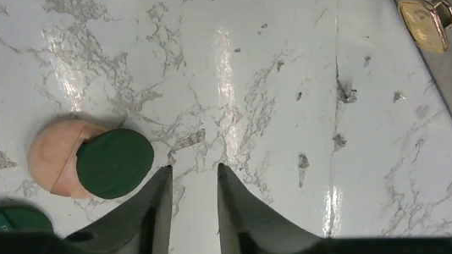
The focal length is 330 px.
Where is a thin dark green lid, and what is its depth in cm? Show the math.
Location: (114, 162)
Opposite edges: (80, 181), (151, 145)
Size in pixels = √((151 − 80)² + (181 − 145)²) = 80 px
Real size ≈ 5.2 cm
Depth = focal length × real size / size in pixels = 330 × 5.2 / 80 = 21.4 cm
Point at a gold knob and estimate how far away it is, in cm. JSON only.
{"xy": [431, 15], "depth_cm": 18.3}
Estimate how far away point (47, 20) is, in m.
0.19
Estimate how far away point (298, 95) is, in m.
0.24
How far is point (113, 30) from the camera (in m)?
0.20
